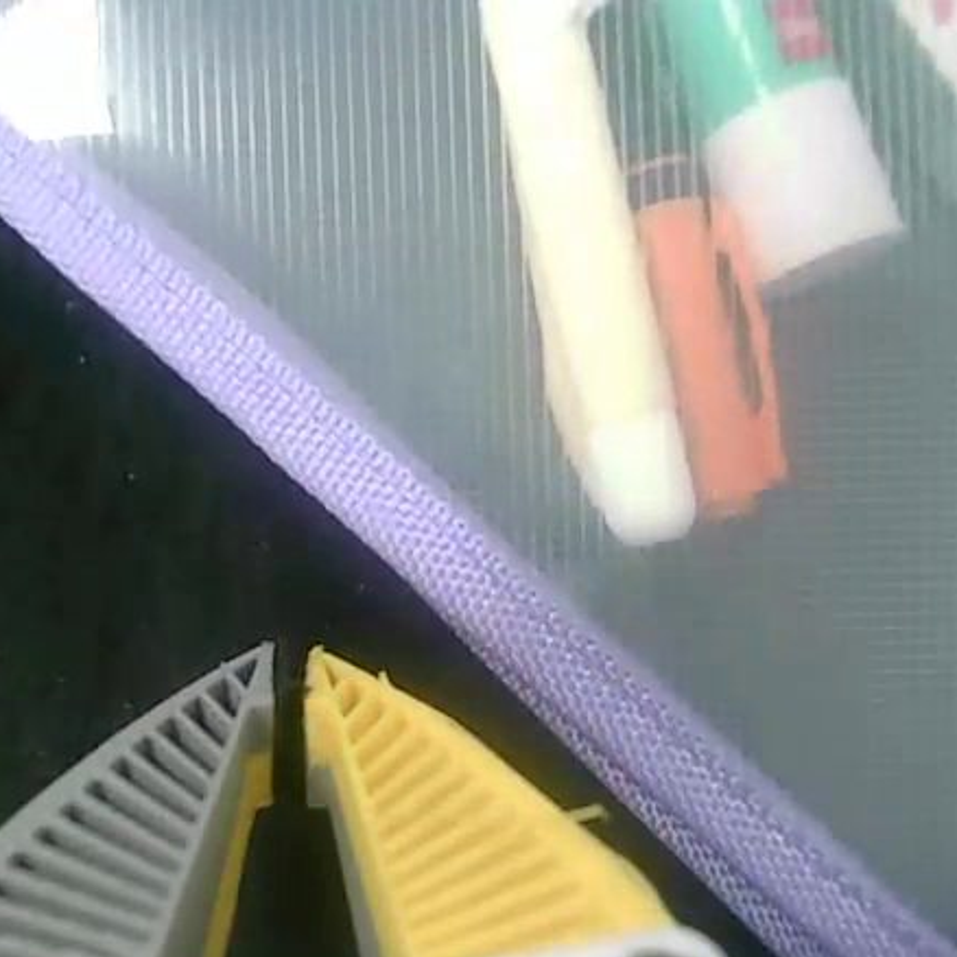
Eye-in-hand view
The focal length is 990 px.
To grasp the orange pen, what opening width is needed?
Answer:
Roughly 0.6 inches
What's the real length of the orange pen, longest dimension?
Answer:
Roughly 2.1 inches
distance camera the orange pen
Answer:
Roughly 5.8 inches
